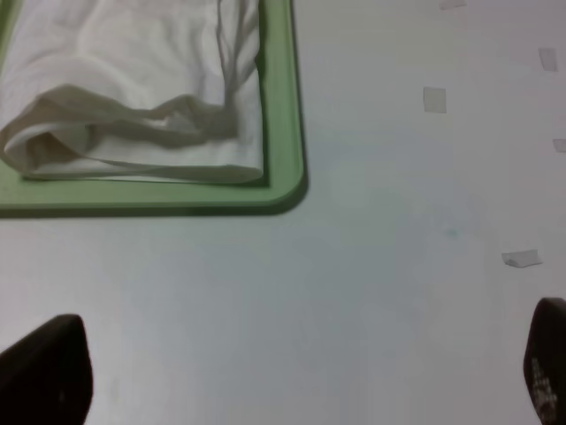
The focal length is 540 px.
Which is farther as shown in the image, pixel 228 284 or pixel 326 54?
pixel 326 54

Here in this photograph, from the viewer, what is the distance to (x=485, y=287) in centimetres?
37.2

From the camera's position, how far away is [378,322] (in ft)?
1.17

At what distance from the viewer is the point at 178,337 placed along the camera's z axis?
1.124 feet

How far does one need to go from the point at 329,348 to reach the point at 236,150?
0.496ft

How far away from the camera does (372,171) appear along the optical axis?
0.42 meters

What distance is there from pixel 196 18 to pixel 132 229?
0.16 meters

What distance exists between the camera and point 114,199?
389 millimetres

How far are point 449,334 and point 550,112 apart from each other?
225mm

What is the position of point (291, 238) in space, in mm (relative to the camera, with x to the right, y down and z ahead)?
(6, 21, 385)

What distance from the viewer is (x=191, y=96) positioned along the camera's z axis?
353mm

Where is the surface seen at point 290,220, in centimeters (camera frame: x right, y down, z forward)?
(0.5, 0.8, 39.2)

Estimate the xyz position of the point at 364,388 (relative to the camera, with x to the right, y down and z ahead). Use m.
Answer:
(0.050, 0.110, 0.334)

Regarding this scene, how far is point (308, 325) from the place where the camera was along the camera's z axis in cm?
35.3

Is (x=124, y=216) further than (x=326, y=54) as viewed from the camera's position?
No

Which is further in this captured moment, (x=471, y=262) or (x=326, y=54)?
(x=326, y=54)

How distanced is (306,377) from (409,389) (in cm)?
6.4

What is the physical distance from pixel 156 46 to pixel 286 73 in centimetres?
13.2

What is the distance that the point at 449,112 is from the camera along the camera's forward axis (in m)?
0.45

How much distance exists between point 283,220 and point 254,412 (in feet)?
0.44

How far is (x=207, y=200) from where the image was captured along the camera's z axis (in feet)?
1.29
